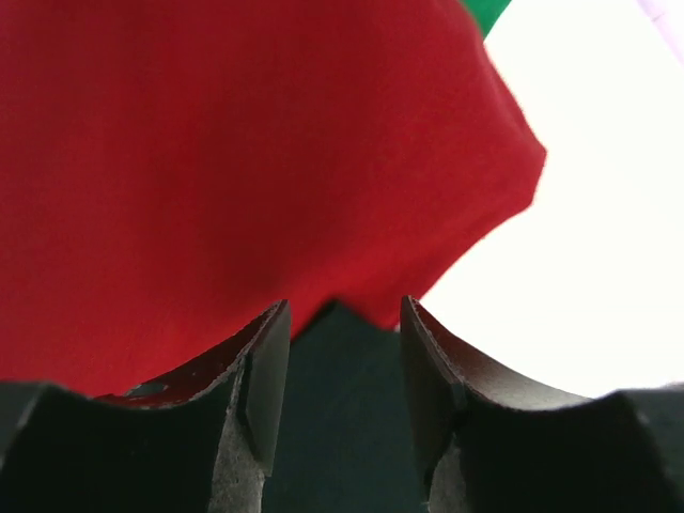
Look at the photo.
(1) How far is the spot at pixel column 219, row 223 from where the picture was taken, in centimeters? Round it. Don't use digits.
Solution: fifteen centimetres
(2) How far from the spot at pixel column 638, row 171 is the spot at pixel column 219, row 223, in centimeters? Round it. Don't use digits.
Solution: twenty-nine centimetres
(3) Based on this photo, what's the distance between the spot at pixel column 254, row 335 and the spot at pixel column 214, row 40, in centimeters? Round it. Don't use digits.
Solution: nine centimetres
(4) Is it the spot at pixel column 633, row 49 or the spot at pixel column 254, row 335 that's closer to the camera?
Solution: the spot at pixel column 254, row 335
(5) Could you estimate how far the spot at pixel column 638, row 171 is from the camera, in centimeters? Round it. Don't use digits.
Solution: twenty-nine centimetres
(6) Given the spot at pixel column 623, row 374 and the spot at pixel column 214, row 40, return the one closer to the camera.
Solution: the spot at pixel column 214, row 40
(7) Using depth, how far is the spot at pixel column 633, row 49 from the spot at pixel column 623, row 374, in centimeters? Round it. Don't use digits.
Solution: twenty-five centimetres
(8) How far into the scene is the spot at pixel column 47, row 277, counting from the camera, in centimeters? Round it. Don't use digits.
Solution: thirteen centimetres
